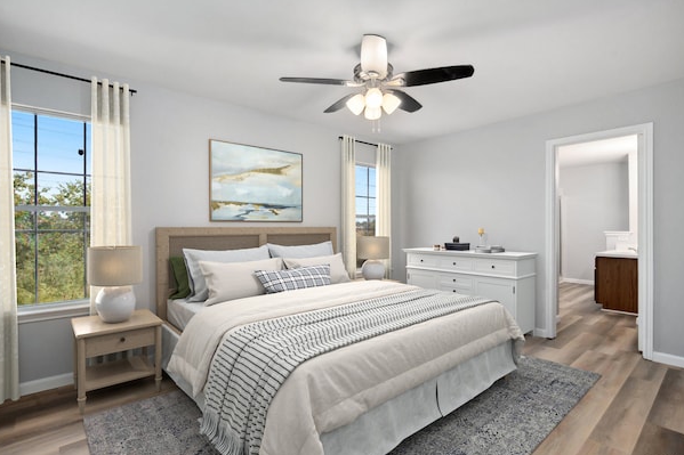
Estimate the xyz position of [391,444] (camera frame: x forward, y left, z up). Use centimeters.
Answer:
(194, -27, -118)

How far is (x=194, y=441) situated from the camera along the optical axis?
2.07 meters

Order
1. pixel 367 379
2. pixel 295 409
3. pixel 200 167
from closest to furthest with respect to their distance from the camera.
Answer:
pixel 295 409
pixel 367 379
pixel 200 167

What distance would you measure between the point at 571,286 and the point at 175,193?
7572 millimetres

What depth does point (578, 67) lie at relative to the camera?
3.01 m

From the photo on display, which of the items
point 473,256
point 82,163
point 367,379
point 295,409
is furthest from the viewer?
point 473,256

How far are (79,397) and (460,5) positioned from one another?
353 cm

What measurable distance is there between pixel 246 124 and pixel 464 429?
11.3 feet

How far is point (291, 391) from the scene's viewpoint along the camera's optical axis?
5.16ft

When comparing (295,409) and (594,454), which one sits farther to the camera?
(594,454)

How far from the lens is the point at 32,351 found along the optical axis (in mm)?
2692

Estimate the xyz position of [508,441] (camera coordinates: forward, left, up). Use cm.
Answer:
(211, -98, -126)

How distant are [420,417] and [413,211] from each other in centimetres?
376

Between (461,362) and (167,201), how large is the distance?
9.48ft

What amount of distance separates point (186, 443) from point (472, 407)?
1876 millimetres

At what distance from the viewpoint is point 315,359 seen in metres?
1.72

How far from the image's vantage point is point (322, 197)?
462cm

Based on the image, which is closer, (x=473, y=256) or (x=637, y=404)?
(x=637, y=404)

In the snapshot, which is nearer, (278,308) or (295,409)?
(295,409)

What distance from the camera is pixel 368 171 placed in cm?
532

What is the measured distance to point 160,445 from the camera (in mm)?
2041

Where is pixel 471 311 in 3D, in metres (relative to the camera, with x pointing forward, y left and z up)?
(2.63, -0.94, -0.62)

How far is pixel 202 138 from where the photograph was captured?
3588mm
